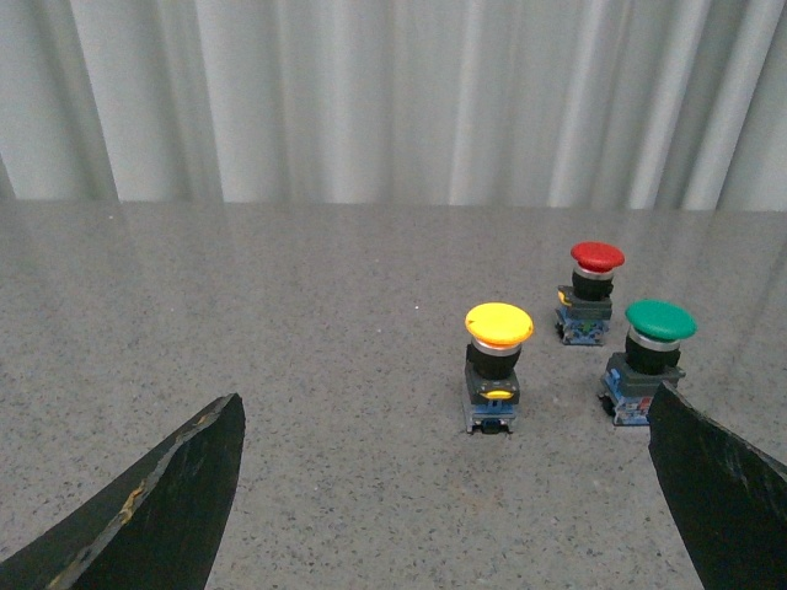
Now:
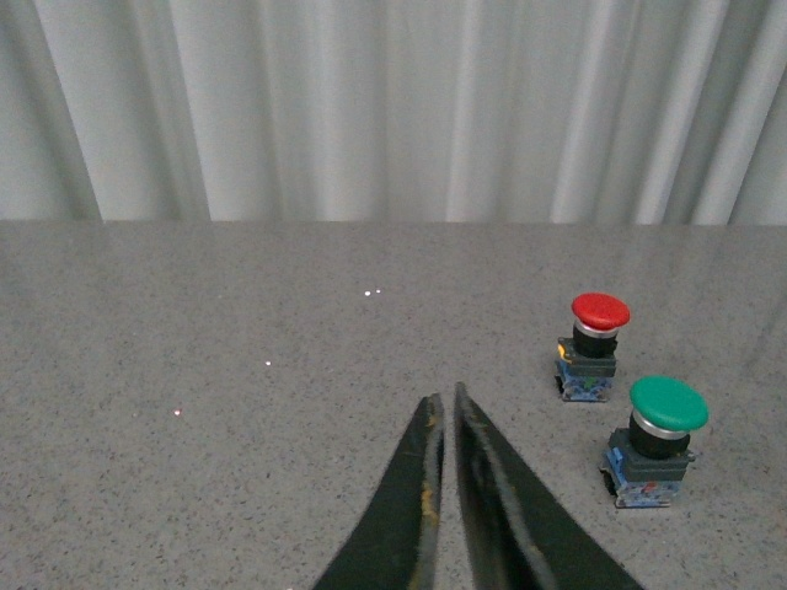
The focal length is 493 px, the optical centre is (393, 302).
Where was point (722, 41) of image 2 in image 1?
[706, 35]
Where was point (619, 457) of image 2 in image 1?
[616, 377]
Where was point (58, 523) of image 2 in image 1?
[97, 433]
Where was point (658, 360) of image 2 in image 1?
hidden
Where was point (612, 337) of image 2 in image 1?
[609, 279]
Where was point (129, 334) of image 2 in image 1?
[152, 291]
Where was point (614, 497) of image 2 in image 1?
[612, 416]
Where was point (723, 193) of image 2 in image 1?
[711, 179]
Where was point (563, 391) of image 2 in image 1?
[564, 335]
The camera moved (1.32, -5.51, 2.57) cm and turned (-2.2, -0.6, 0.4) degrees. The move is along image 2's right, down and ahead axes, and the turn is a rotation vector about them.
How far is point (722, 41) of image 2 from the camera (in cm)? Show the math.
In image 1: (706, 35)
Lens distortion: small
Corrected for the turn = (706, 35) rotated by (2.2, 0.6, -0.4) degrees = (718, 6)
Shift in y = 6 - 41 = -35 px
Pixels from centre = 6 - 302 = -296 px
Depth = (focal length * move down - pixels from centre * move ahead) / shift = (493 * (-5.51) - (-296) * 2.57) / (-35) = (-2716.43 - (-760.72)) / (-35) = -1955.71 / (-35) = 55.9 cm
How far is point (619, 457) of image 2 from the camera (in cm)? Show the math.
In image 1: (616, 377)
Lens distortion: small
Corrected for the turn = (616, 377) rotated by (2.2, 0.6, -0.4) degrees = (622, 356)
Shift in y = 356 - 457 = -101 px
Pixels from centre = 356 - 302 = 54 px
Depth = (focal length * move down - pixels from centre * move ahead) / shift = (493 * (-5.51) - 54 * 2.57) / (-101) = (-2716.43 - 138.78) / (-101) = -2855.21 / (-101) = 28.3 cm
